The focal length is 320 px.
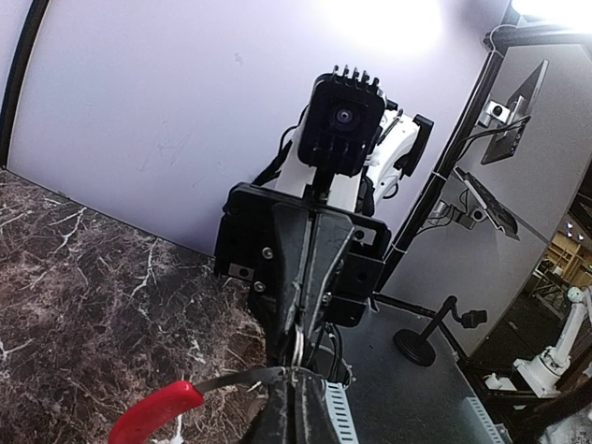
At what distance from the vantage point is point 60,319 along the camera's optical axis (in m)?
0.32

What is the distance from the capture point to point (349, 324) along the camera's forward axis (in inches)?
7.69

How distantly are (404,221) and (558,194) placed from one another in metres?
0.90

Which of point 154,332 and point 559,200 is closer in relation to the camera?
point 154,332

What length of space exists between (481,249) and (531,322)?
4.58 meters

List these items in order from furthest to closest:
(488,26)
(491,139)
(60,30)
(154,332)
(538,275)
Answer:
(538,275)
(491,139)
(488,26)
(60,30)
(154,332)

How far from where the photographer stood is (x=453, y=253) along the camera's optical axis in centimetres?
100.5

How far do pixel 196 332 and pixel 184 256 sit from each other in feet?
0.66

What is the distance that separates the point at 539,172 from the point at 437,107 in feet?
2.31

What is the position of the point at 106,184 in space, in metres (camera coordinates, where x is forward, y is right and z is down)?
(0.635, -0.428, -0.085)

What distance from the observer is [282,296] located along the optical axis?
0.12 metres

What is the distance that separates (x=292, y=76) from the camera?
59.7 centimetres

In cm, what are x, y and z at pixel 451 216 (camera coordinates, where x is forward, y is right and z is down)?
(73.2, 38.4, -1.4)

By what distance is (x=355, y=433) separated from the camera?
37.7 centimetres

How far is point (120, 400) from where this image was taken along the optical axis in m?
0.28

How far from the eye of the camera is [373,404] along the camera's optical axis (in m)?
0.45

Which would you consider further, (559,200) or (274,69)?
(559,200)
